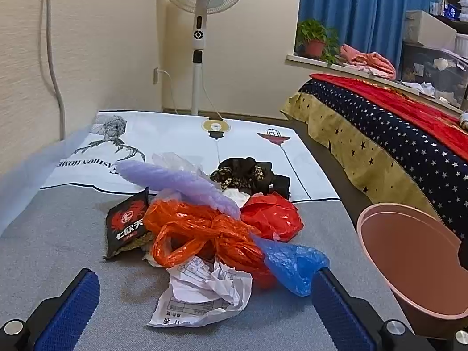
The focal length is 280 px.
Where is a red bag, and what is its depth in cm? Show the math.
Location: (273, 215)
Edge pixels: (249, 197), (295, 236)
Apparent span = sqrt((295 - 249)**2 + (236 - 197)**2) = 60 px
Physical span ~ 7.3 cm
Depth = focal length * physical span / apparent span = 280 * 7.3 / 60 = 34.1 cm
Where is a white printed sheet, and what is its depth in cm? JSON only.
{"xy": [188, 139], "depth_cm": 55.7}
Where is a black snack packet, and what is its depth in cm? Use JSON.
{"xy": [128, 224], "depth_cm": 28.3}
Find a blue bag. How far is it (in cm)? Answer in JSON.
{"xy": [296, 260], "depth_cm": 22.0}
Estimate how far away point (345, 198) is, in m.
0.747
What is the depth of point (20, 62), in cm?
28.1
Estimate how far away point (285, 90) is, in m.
1.598
